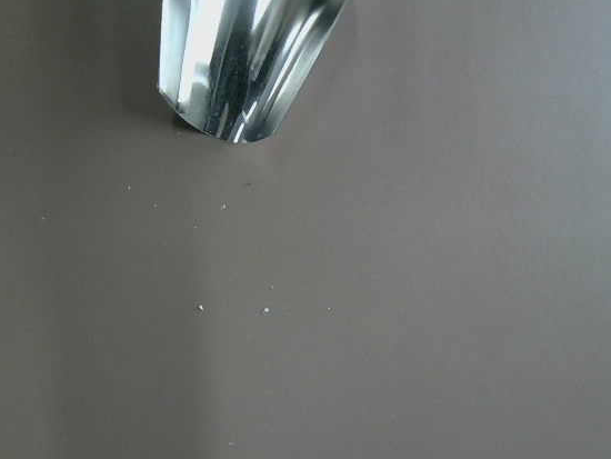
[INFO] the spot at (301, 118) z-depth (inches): 12.0
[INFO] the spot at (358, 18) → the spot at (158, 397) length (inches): 10.2
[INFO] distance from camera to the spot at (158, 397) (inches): 12.5
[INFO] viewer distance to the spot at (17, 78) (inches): 11.9
